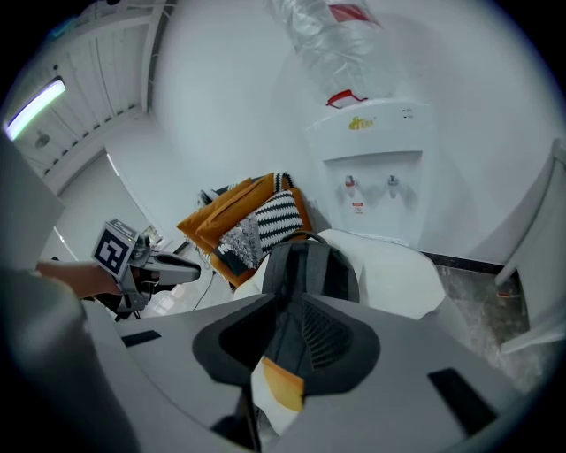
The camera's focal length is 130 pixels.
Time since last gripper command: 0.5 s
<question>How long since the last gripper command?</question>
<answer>0.5 seconds.</answer>
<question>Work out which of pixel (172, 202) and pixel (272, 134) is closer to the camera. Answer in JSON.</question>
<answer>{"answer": "pixel (272, 134)"}</answer>
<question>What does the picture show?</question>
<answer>A gripper is in front of a dark backpack on a white chair, with a water dispenser, orange and patterned cushions, and another hand-held device nearby.</answer>
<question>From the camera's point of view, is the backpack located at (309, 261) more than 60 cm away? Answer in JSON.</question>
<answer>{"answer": false}</answer>
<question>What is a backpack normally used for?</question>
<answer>It is used for carrying belongings on your back.</answer>
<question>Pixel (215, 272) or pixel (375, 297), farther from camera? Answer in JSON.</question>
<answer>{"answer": "pixel (215, 272)"}</answer>
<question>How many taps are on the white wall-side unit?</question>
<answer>There are two taps.</answer>
